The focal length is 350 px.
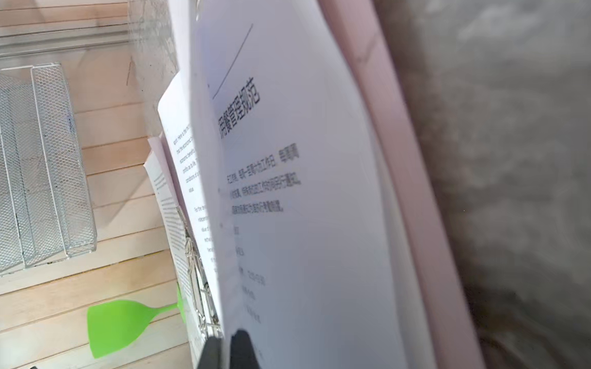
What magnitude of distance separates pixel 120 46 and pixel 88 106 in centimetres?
14.3

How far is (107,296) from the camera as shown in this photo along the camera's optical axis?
2.238 ft

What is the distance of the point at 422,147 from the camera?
70mm

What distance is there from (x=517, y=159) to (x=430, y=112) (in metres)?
0.015

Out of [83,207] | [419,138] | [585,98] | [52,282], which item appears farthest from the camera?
[52,282]

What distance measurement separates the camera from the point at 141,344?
0.718m

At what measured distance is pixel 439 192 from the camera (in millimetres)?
69

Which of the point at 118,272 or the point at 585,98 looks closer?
the point at 585,98

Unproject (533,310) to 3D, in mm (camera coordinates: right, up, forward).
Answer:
(33, -17, 61)

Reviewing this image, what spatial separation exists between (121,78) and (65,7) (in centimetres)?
17.4

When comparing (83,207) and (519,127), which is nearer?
(519,127)

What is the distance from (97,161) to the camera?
0.663 m

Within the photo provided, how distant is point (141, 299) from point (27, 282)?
0.761 feet

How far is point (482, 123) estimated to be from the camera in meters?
0.059

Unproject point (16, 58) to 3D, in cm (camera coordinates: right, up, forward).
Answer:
(-55.6, 23.7, 57.3)

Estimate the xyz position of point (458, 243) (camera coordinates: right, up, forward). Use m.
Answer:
(0.027, -0.009, 0.069)

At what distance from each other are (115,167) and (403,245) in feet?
2.403

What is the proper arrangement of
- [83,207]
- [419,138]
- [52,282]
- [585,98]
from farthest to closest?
1. [52,282]
2. [83,207]
3. [419,138]
4. [585,98]

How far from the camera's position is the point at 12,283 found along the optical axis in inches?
23.48

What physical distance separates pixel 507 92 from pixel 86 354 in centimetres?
84.3

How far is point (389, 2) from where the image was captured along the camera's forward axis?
0.067m

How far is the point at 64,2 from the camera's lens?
51.3 centimetres

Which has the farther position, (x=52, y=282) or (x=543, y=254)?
(x=52, y=282)
